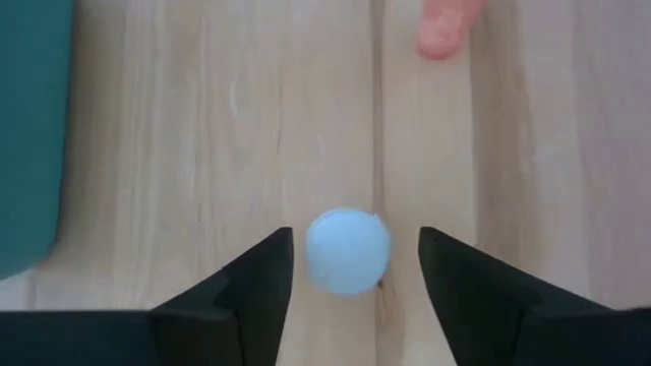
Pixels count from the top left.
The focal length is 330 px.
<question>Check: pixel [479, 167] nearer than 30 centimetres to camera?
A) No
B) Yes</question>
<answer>B) Yes</answer>
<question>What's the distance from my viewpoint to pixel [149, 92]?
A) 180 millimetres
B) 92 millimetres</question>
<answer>A) 180 millimetres</answer>
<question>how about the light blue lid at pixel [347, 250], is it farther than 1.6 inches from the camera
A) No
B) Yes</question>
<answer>B) Yes</answer>
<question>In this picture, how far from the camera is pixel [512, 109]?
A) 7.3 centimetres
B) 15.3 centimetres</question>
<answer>B) 15.3 centimetres</answer>
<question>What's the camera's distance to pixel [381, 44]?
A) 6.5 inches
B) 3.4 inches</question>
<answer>A) 6.5 inches</answer>
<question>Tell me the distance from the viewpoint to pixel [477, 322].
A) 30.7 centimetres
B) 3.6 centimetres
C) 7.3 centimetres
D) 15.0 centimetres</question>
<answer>C) 7.3 centimetres</answer>
